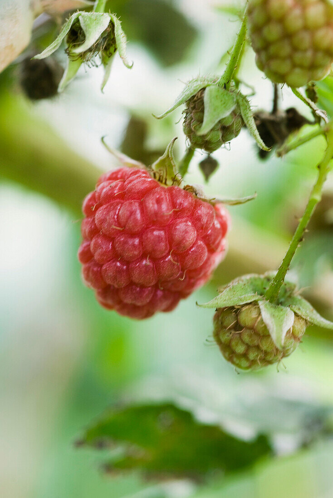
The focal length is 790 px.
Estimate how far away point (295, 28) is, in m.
0.088
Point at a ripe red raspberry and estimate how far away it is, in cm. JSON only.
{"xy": [147, 242], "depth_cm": 10.9}
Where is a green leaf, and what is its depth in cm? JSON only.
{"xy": [170, 443], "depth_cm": 16.8}
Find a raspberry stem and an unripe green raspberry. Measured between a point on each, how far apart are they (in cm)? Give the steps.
Raspberry stem: pixel (234, 56), depth ~ 9.7 cm
Unripe green raspberry: pixel (252, 337), depth ~ 10.3 cm
Difference in the image plane ~ 3.5 cm
Depth difference = 10.3 - 9.7 = 0.6 cm
Distance = sqrt(difference in the image plane**2 + depth difference**2) = sqrt(3.5**2 + 0.6**2) = 3.6 cm
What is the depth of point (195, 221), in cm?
11.0
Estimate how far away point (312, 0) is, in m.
0.087
